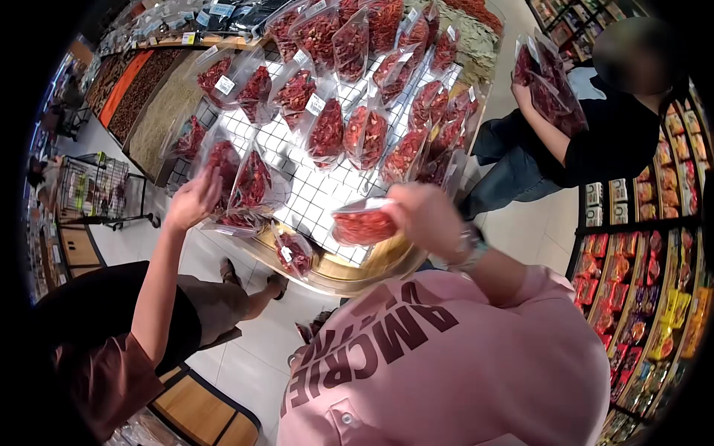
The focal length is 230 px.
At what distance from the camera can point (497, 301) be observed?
271 mm

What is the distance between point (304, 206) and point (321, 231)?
0.260 feet

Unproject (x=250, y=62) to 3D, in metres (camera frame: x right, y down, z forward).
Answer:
(-0.356, -0.463, 0.479)

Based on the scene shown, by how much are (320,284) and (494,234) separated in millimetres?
1406

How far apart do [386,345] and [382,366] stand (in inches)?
0.92

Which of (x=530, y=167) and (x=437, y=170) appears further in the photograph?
(x=530, y=167)

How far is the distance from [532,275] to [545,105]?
0.434m

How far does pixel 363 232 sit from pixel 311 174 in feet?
1.041

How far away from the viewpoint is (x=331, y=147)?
1.345 feet

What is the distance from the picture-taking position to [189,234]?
1.184 metres

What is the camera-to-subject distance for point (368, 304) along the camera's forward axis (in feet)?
1.257

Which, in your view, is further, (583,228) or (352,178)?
(583,228)

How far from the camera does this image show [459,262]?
25.7 cm

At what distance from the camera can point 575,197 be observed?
149.4cm

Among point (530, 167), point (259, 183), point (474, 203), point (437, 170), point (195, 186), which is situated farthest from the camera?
point (474, 203)

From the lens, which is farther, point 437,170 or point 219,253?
point 219,253

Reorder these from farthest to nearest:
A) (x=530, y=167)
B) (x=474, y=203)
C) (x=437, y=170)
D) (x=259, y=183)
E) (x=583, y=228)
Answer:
1. (x=583, y=228)
2. (x=474, y=203)
3. (x=530, y=167)
4. (x=437, y=170)
5. (x=259, y=183)

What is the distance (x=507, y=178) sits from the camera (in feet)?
2.720

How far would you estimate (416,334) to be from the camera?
0.206 m

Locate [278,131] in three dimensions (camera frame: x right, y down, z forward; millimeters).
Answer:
(-244, -236, 534)

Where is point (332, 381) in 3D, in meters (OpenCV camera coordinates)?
(-0.042, 0.172, 0.200)

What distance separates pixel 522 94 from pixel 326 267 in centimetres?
73.9

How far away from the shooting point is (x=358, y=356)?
0.220 meters
